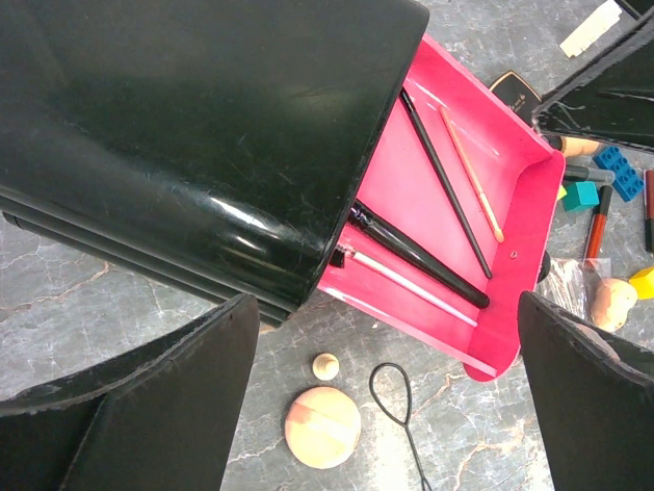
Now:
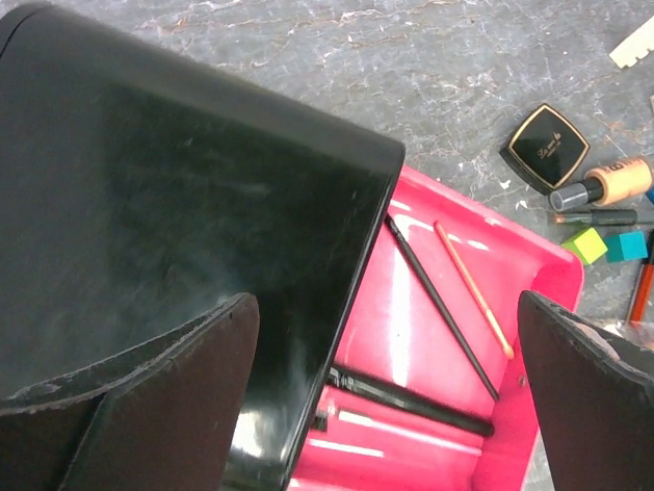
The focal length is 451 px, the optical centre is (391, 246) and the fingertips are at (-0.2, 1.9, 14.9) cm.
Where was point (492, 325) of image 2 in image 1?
[485, 207]
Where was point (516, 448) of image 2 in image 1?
[507, 328]
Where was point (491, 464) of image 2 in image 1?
[485, 337]
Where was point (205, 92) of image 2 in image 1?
out of view
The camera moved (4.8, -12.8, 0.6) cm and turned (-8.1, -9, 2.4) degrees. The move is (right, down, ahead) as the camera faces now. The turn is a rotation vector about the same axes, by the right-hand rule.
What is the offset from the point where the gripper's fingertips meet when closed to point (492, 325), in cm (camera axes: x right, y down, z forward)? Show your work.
Match in image 1: (485, 207)
Lens distortion: small
With the camera's turn undone = (485, 207) rotated by (8.1, 9, -2.4) degrees = (562, 132)
Disparity in y = 132 - 325 = -193 px
Pixels from centre = 132 - 246 = -114 px
Depth = (focal length * move down - pixels from centre * move ahead) / disparity = (451 * (-12.8) - (-114) * 0.6) / (-193) = (-5772.8 - (-68.4)) / (-193) = -5704.4 / (-193) = 29.6 cm
Right of the camera = (x - centre x) * depth / focal length = (492 - 391) * 29.6 / 451 = 6.6 cm
Down from the camera = (y - centre y) * depth / focal length = (325 - 246) * 29.6 / 451 = 5.2 cm
From the fingertips = (right, down, depth) - fingertips = (6.6, 5.2, 29.6) - (-0.2, 1.9, 14.9) = (6.8, 3.3, 14.7) cm
Between the fingers? no
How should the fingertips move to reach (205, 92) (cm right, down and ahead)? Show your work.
Match in image 1: out of view, so can't triangulate
Depth: about 21.0 cm
Right of the camera: about -8.8 cm
Down from the camera: about -7.3 cm
From the fingertips = (right, down, depth) - fingertips = (-8.8, -7.3, 21.0) - (-0.2, 1.9, 14.9) = (-8.6, -9.2, 6.1) cm
Between the fingers? no
